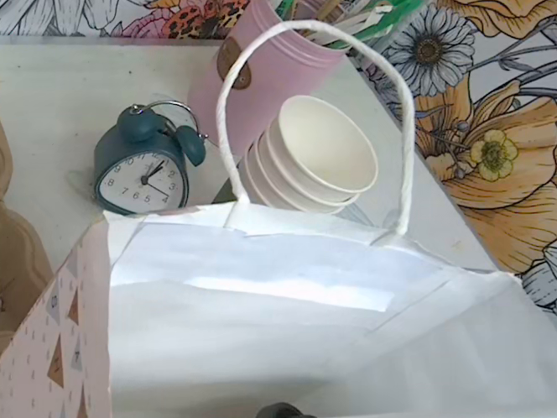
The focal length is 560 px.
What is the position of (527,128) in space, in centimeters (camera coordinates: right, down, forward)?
(30.0, -10.2, 87.8)

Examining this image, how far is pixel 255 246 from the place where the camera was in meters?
0.24

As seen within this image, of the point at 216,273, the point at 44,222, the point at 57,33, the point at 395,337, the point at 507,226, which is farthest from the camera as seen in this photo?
the point at 507,226

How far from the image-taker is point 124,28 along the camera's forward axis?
66.7cm

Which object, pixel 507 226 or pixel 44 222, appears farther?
pixel 507 226

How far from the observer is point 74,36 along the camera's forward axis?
2.063 ft

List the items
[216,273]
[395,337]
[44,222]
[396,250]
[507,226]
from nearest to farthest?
[216,273] < [396,250] < [395,337] < [44,222] < [507,226]

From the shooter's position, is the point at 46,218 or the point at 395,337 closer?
the point at 395,337

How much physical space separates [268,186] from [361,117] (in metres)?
0.42

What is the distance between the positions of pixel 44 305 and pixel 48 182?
310mm

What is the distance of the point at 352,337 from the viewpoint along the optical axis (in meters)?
0.34

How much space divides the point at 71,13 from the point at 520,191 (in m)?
0.63

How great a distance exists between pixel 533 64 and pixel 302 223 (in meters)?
0.71

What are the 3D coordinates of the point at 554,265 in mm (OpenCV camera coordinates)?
(325, 63, 882)

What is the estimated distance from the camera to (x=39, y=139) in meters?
0.50

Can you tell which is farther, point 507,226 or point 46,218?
point 507,226

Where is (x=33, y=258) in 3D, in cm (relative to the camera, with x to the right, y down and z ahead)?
(-17.5, 3.4, 37.9)

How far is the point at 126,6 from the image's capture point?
0.64 meters

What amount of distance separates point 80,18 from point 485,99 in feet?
1.87

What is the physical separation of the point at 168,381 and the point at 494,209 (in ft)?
2.24

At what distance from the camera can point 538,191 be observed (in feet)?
2.89

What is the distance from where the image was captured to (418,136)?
0.97 metres

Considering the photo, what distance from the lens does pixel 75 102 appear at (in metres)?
0.56
